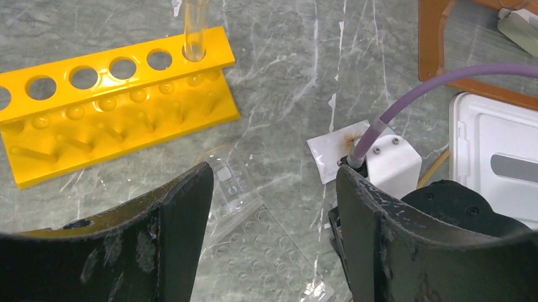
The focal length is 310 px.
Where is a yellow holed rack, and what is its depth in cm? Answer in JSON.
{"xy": [111, 117], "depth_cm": 33.2}
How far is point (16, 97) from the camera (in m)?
0.24
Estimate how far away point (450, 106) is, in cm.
47.8
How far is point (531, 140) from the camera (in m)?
0.49
